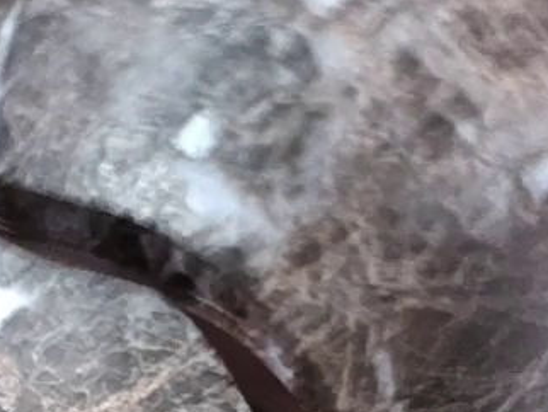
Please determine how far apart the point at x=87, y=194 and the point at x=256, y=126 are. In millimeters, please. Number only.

26

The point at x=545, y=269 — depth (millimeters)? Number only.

74

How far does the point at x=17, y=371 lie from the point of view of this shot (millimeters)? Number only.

94

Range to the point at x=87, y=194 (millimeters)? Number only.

79

